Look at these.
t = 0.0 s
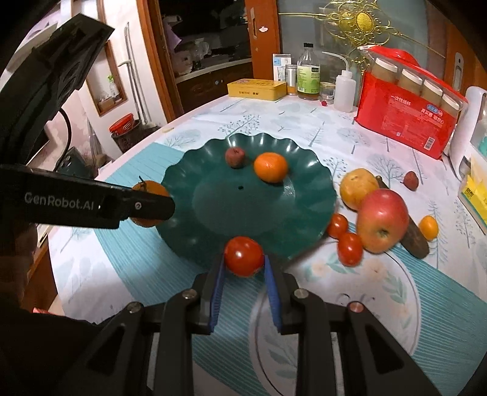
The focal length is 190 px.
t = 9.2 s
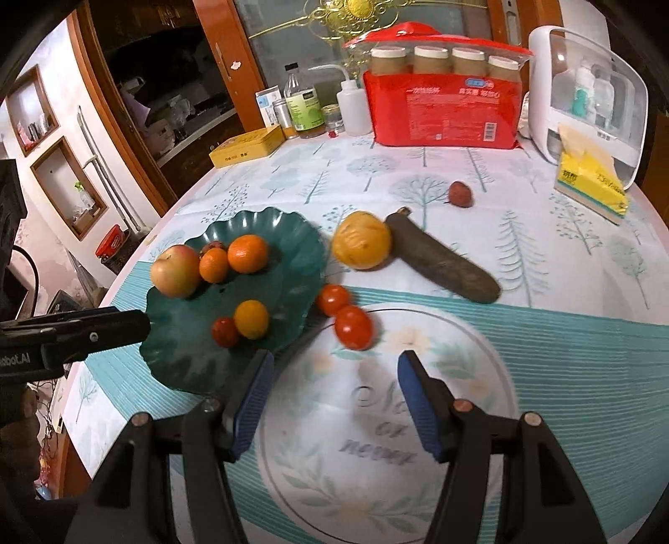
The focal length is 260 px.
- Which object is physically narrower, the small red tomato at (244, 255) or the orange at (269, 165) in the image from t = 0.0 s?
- the small red tomato
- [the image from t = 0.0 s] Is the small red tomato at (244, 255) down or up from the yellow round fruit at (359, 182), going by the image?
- down
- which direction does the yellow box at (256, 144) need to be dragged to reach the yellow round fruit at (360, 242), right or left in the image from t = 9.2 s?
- right
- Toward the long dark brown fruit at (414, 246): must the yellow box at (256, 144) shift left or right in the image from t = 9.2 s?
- right
